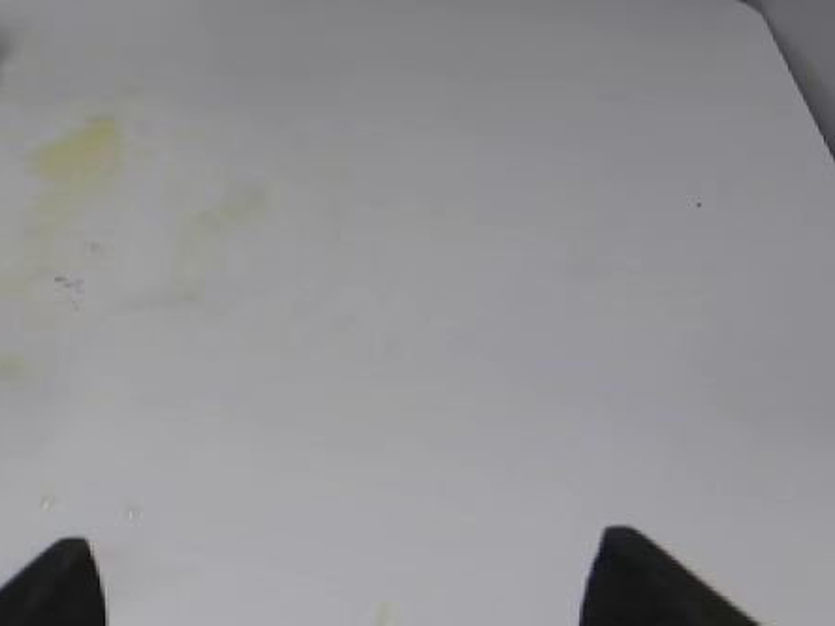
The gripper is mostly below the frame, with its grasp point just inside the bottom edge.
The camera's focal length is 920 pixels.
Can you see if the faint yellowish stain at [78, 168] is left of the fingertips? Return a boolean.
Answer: True
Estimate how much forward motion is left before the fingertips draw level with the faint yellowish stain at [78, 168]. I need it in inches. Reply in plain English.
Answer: The faint yellowish stain at [78, 168] lies ahead of the gripper tips, along the gripper axis, by 15.9 in.
